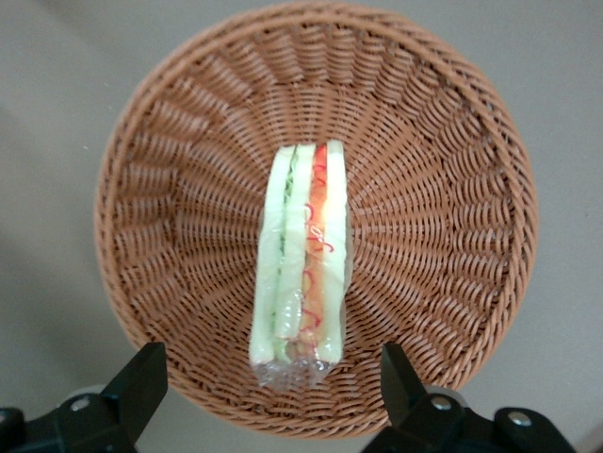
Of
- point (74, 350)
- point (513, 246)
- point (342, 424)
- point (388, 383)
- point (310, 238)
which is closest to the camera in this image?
point (388, 383)

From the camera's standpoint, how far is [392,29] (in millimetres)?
220

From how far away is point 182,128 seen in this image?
0.866ft

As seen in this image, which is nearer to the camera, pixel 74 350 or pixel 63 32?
pixel 63 32

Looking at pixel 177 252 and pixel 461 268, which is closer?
pixel 461 268

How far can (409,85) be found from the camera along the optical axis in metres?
0.244

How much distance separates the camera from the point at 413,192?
0.272 metres

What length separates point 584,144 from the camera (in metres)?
0.277

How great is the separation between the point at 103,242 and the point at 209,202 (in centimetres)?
7.9

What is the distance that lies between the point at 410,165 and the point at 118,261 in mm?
222

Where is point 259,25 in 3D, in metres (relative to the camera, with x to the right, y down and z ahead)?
(-0.027, -0.127, 0.224)

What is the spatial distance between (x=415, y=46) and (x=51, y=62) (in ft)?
0.892

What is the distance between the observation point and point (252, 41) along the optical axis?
0.765 feet

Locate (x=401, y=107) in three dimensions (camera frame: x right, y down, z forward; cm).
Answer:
(7.1, -9.0, 26.3)

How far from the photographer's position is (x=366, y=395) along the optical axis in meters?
0.270

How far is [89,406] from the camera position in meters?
0.103

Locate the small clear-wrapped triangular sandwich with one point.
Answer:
(301,262)

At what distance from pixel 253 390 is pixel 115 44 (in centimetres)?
28.5
